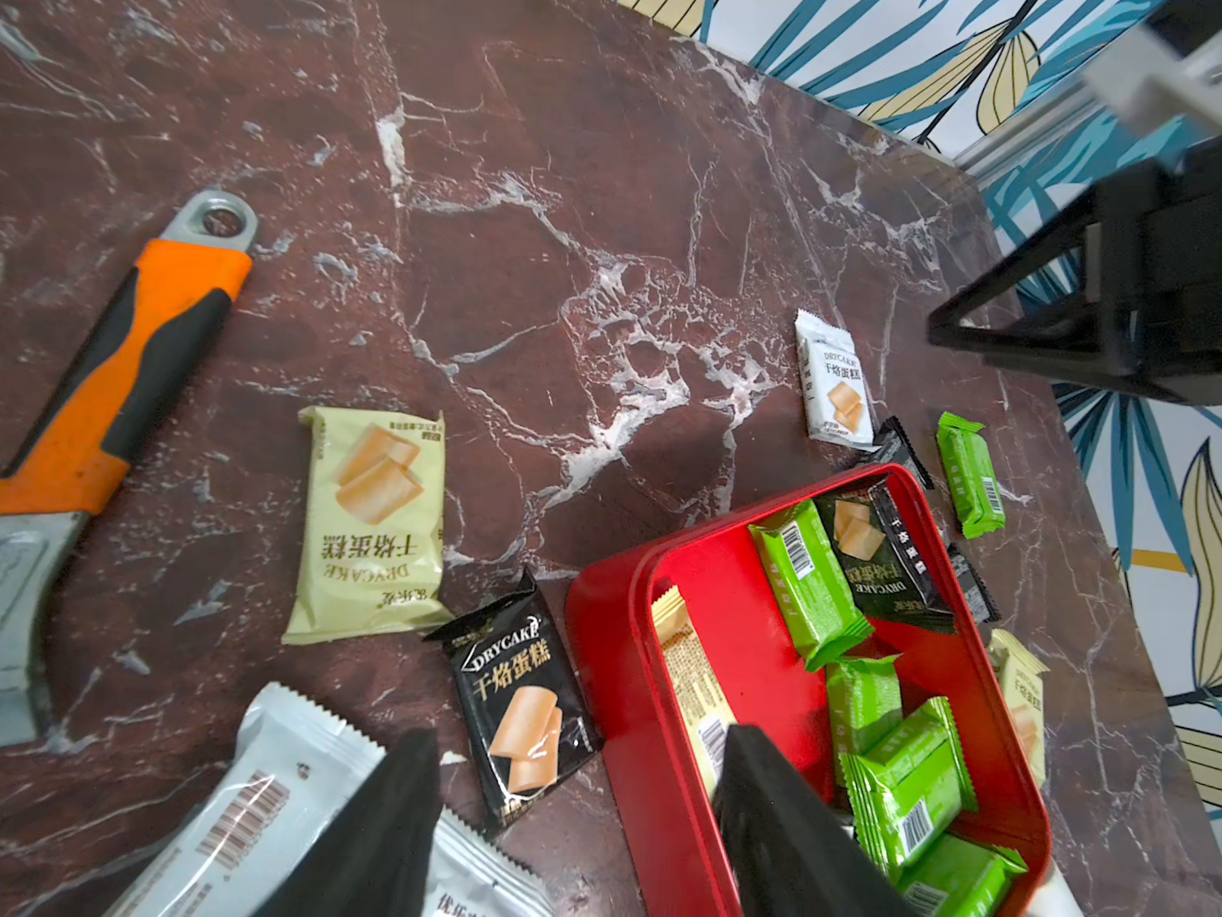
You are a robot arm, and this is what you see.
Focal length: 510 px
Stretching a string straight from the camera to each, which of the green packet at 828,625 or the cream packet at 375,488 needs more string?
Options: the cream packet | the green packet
the green packet
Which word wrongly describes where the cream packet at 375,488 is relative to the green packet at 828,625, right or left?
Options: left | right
right
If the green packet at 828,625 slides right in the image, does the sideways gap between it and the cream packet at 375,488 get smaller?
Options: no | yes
no
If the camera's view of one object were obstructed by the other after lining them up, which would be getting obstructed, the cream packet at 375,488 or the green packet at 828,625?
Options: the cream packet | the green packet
the green packet
